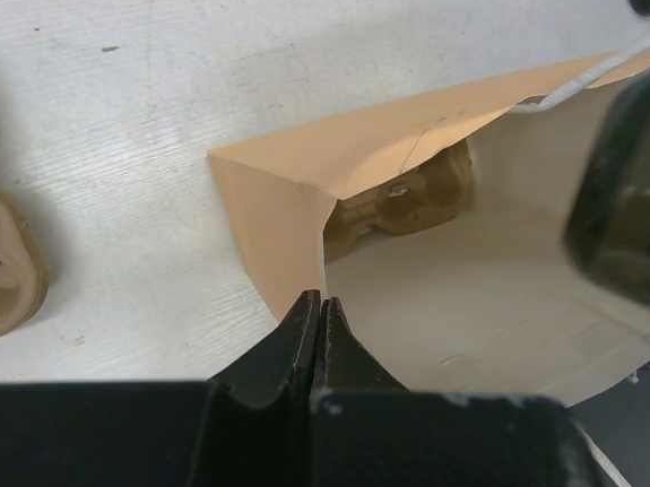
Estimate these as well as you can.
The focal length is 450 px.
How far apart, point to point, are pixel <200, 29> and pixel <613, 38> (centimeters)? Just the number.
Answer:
45.3
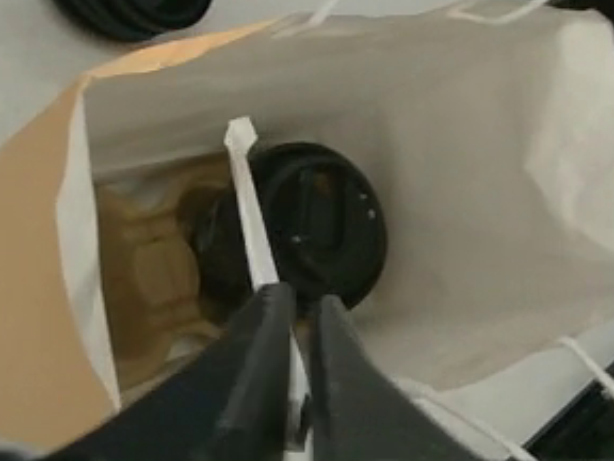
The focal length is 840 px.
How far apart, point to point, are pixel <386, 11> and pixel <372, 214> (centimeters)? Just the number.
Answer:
24.9
